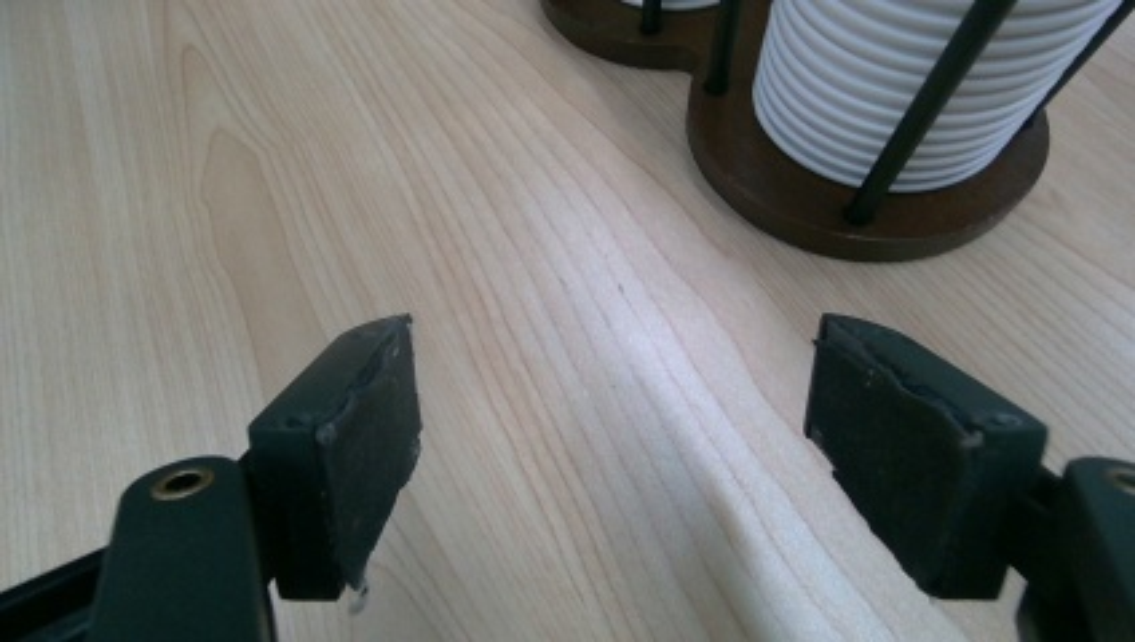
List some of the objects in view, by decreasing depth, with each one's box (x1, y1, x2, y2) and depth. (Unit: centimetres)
brown wooden cup holder: [541, 0, 1049, 262], 17.0 cm
stack of white cups: [752, 0, 1119, 193], 14.8 cm

